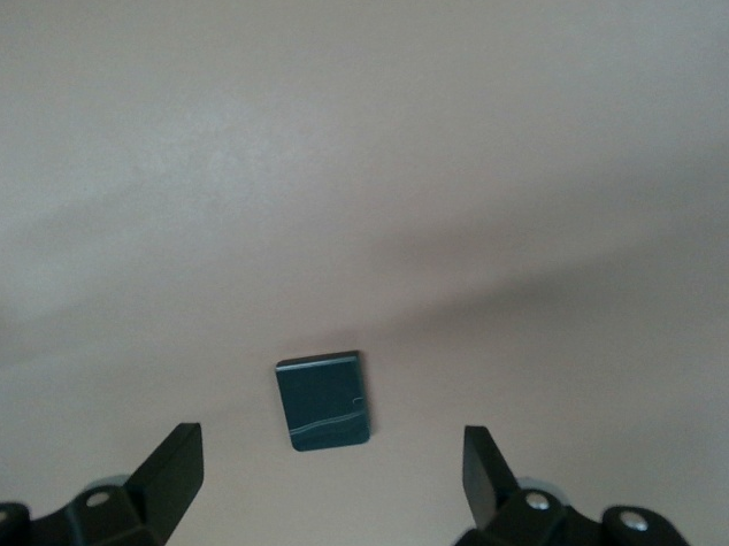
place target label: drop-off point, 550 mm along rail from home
What's the 3D distance the spot located at 323,400 to the spot at 167,283 (inches)?
6.7 inches
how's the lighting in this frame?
Dim and soft, a bit grainy
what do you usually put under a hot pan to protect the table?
A trivet or heat mat
What depth would a depth sensor at the camera report for the spot located at 323,400 (inches)?
15.3 inches
Say the depth of the spot at 680,358. [inches]
15.1 inches
How far into the scene is the spot at 38,425, counting from the camera (inches)?
16.6 inches
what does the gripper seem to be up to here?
It looks like it's lining up over a small dark rectangular object, maybe to pick it up.
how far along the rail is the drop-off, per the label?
550 mm
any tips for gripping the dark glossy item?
Close the jaws gently on its opposite side edges, since the shiny face could slip or scratch.
